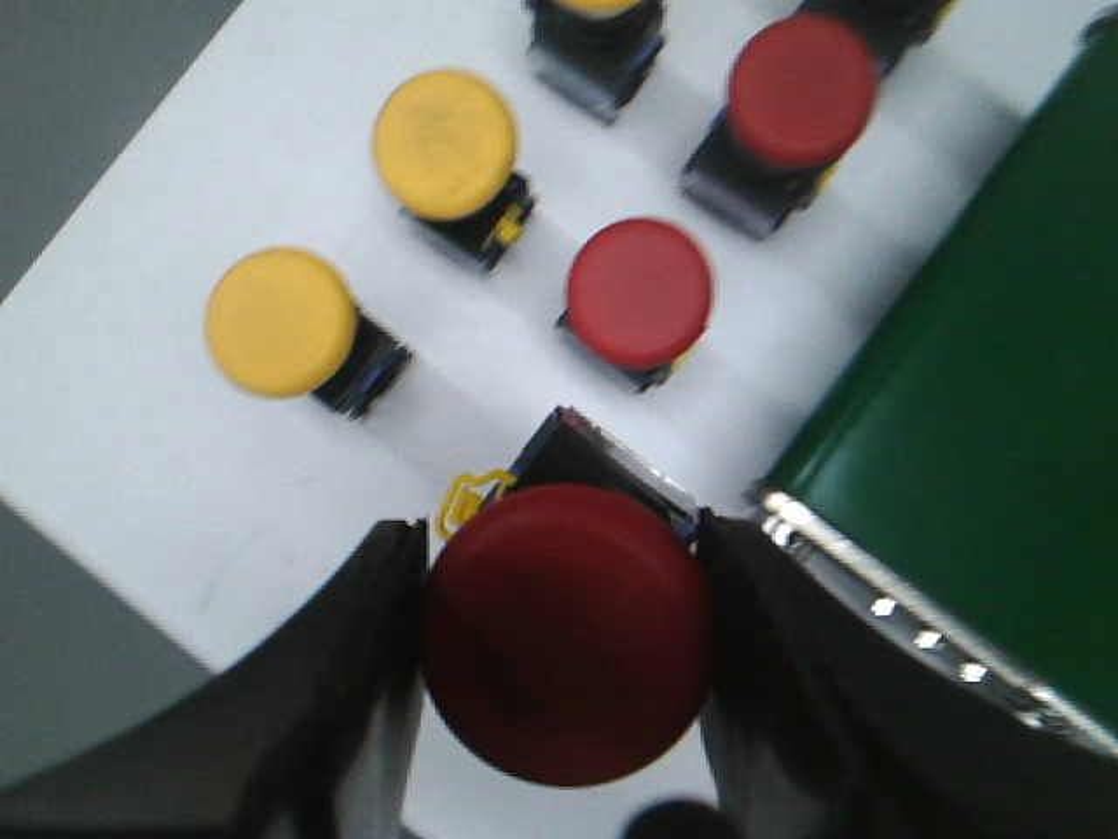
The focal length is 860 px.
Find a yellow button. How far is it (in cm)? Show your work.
Pixel: (282, 315)
Endpoints: (228, 375), (333, 270)
Size in the image = sqrt((333 - 228)^2 + (375 - 270)^2) = 148 px
Physical size: about 3.8 cm
Depth = focal length * physical size / size in the image = 860 * 3.8 / 148 = 22.1 cm
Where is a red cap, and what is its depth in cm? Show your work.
Pixel: (806, 74)
Endpoints: (729, 90), (876, 90)
Size in the image = 876 - 729 = 147 px
Physical size: about 3.7 cm
Depth = focal length * physical size / size in the image = 860 * 3.7 / 147 = 21.6 cm
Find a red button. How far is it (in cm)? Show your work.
Pixel: (568, 628)
Endpoints: (555, 783), (582, 485)
Size in the image = sqrt((582 - 555)^2 + (783 - 485)^2) = 299 px
Physical size: about 3.6 cm
Depth = focal length * physical size / size in the image = 860 * 3.6 / 299 = 10.4 cm
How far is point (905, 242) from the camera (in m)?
0.29
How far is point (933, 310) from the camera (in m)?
0.23
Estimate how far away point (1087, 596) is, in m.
0.22
